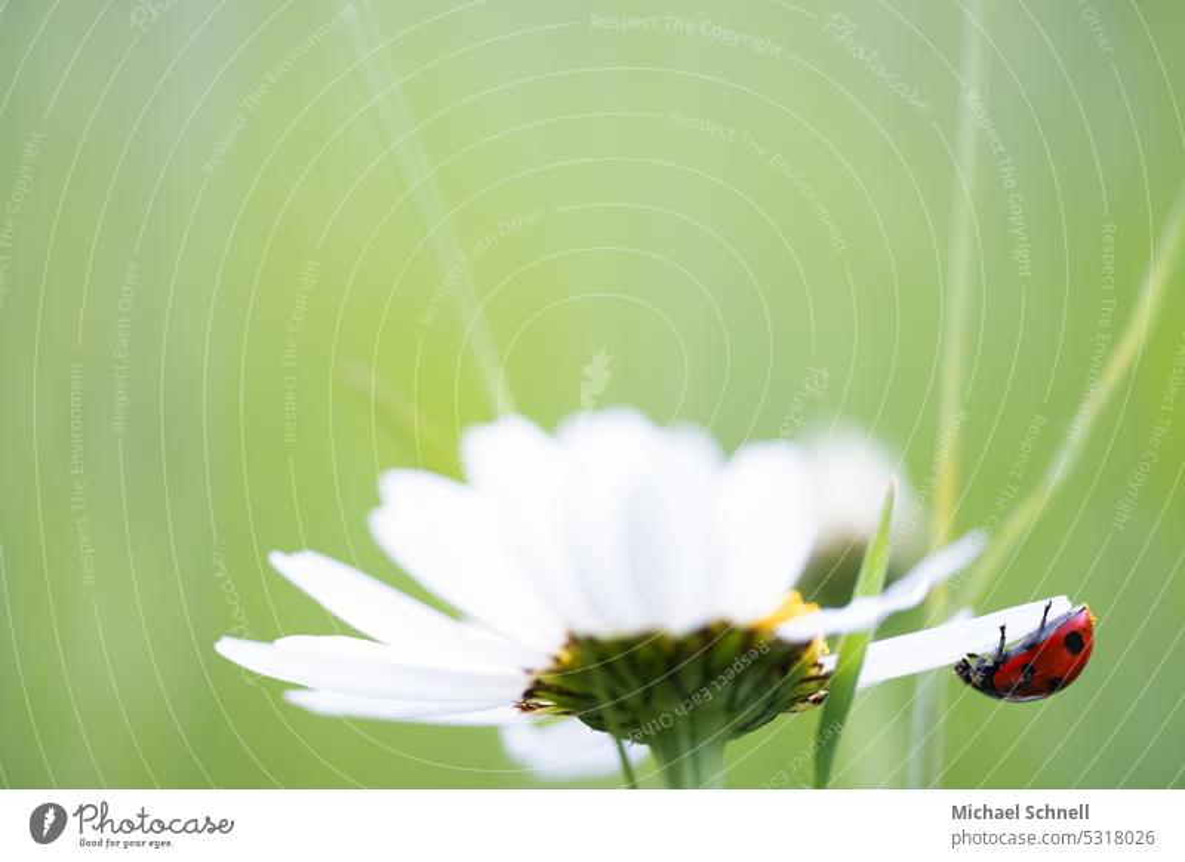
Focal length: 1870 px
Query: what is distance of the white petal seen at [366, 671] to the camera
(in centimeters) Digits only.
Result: 9.1
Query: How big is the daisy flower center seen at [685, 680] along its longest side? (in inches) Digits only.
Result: 0.6
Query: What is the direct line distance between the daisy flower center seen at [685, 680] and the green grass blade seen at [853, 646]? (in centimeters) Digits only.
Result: 0.8
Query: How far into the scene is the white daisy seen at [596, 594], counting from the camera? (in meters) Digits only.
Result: 0.088
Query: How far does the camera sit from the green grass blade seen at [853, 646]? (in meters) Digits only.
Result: 0.085
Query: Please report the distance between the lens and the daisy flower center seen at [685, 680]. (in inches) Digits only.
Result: 3.4
